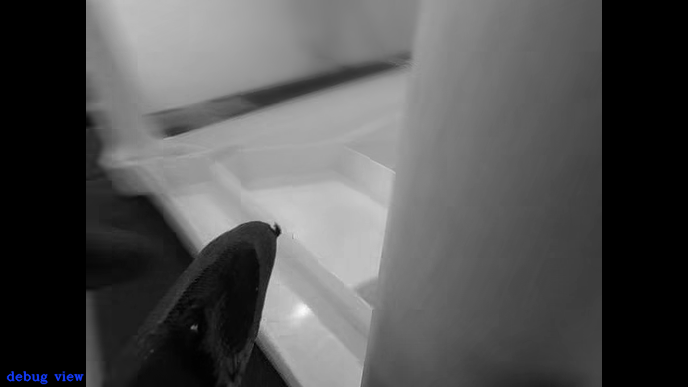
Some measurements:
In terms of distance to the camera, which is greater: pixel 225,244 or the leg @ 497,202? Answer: pixel 225,244
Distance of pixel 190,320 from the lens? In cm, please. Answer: 6.2 cm
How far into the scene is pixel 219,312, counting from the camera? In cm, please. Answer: 6.8 cm
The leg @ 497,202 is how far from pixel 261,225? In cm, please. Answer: 6.6 cm
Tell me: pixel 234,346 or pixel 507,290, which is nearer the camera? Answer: pixel 507,290
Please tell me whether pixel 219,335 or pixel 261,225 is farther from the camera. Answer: pixel 261,225
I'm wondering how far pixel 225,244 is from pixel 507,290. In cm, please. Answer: 6.1 cm
